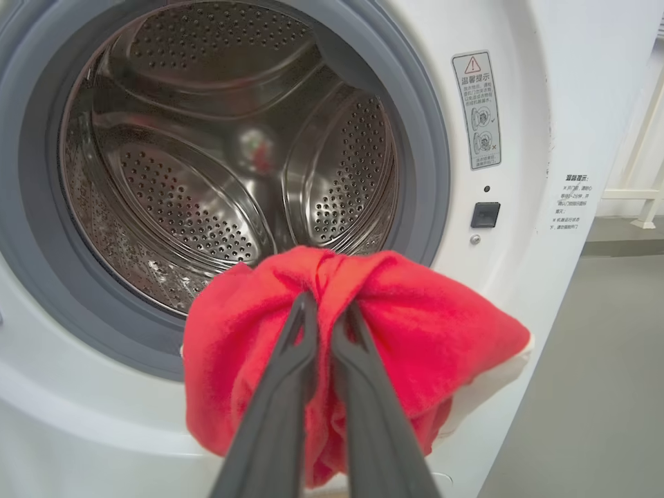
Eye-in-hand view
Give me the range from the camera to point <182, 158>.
574 mm
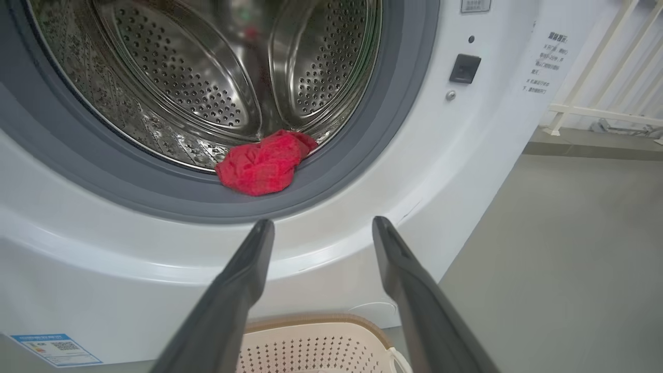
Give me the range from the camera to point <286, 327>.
355 mm
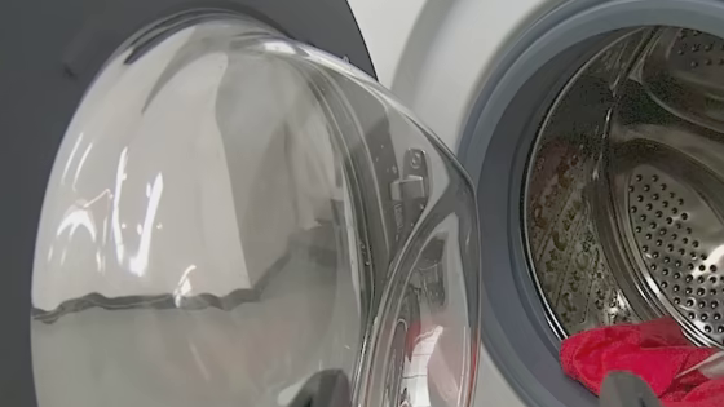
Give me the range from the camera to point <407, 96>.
543 mm
